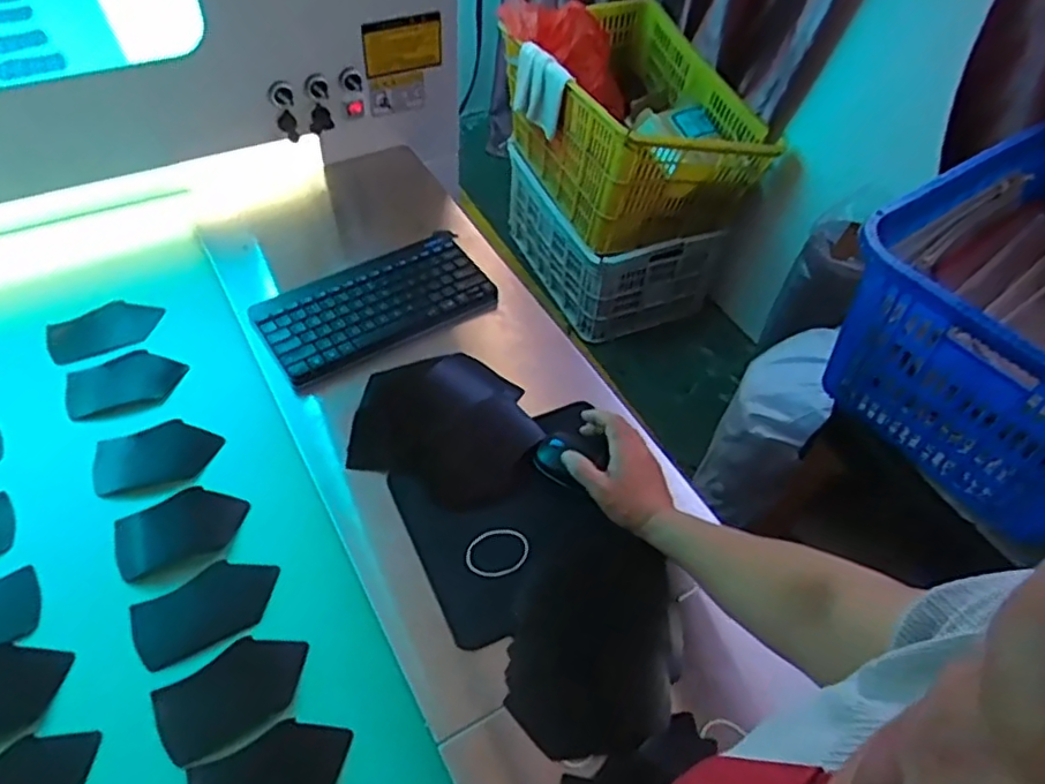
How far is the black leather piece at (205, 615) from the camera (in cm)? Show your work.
Edge pixels: (133, 642), (280, 570)
Physical span: about 15.4 cm
Span in pixels = sqrt((280 - 133)^2 + (642 - 570)^2) = 164 px
Focal length: about 700 px
Depth = focal length * physical span / span in pixels = 700 * 15.4 / 164 = 65.7 cm
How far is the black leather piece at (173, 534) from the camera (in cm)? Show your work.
Edge pixels: (115, 555), (249, 505)
Physical span: about 14.5 cm
Span in pixels = sqrt((249 - 115)^2 + (555 - 505)^2) = 143 px
Depth = focal length * physical span / span in pixels = 700 * 14.5 / 143 = 71.0 cm
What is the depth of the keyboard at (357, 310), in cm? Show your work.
Edge pixels: (270, 351), (475, 264)
Physical span: about 27.5 cm
Span in pixels = sqrt((475 - 270)^2 + (351 - 264)^2) = 223 px
Depth = focal length * physical span / span in pixels = 700 * 27.5 / 223 = 86.3 cm
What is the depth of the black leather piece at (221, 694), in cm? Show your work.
Edge pixels: (160, 738), (308, 648)
Physical span: about 15.2 cm
Span in pixels = sqrt((308 - 160)^2 + (738 - 648)^2) = 173 px
Depth = focal length * physical span / span in pixels = 700 * 15.2 / 173 = 61.5 cm
